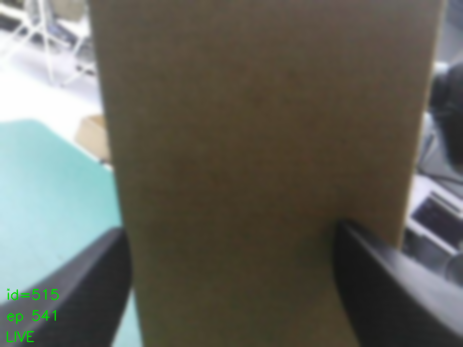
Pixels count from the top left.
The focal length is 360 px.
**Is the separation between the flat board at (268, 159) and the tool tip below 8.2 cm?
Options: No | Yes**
Yes

